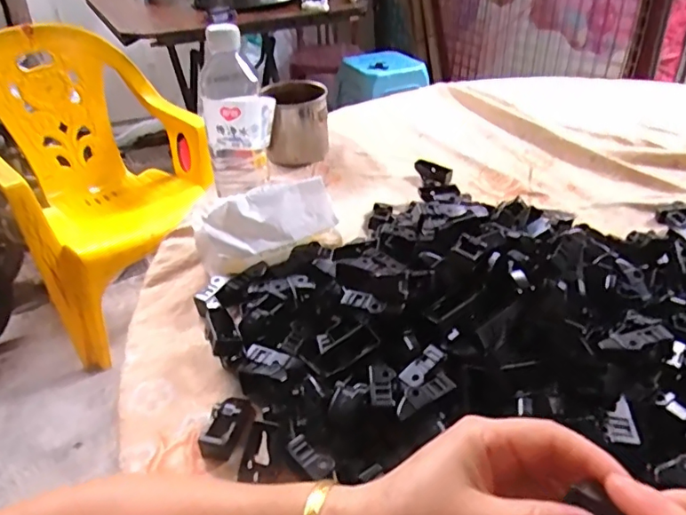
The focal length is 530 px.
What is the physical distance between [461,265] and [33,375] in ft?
4.51

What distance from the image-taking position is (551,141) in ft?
2.50

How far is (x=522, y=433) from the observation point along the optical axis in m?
0.25

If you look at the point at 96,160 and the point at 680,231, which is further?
the point at 96,160

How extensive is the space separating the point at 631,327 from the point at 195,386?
0.34 meters

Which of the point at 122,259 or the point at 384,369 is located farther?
the point at 122,259

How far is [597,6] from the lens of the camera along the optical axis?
2202mm

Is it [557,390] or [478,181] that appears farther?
[478,181]

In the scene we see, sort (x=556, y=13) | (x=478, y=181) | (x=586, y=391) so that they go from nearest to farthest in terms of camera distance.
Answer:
(x=586, y=391) < (x=478, y=181) < (x=556, y=13)

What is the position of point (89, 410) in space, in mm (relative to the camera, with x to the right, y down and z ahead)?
(-657, 397, 1374)

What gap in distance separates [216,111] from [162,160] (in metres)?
2.18

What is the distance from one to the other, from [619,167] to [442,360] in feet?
1.51

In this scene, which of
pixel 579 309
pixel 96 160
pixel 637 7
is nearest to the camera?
pixel 579 309

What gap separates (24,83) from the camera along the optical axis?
4.317 feet

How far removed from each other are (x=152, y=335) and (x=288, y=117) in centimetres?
35.4

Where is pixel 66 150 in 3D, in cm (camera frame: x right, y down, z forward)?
(-78.7, -30.4, 150.9)

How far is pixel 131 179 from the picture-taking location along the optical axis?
1.57 metres

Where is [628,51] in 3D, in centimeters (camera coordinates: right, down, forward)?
(115.4, -83.1, 214.4)

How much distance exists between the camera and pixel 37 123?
143.9 cm

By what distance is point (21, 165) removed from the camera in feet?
5.40

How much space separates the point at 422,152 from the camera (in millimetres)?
769

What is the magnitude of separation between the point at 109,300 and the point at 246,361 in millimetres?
1261

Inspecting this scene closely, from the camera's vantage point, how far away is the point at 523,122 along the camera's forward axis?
820 mm
